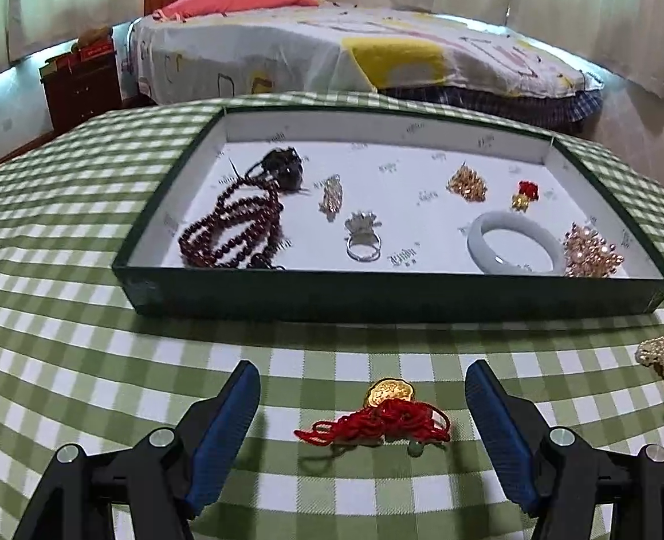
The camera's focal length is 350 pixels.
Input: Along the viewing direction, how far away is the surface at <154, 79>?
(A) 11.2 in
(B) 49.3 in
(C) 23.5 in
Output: B
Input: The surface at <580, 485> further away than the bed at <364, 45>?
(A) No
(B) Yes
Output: A
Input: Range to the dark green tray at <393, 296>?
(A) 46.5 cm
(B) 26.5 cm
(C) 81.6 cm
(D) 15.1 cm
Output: D
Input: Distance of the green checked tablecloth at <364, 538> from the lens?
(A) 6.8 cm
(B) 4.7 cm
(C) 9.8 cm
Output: C
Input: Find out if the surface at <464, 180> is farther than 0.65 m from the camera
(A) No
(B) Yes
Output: A
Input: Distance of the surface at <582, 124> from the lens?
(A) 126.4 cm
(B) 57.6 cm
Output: A
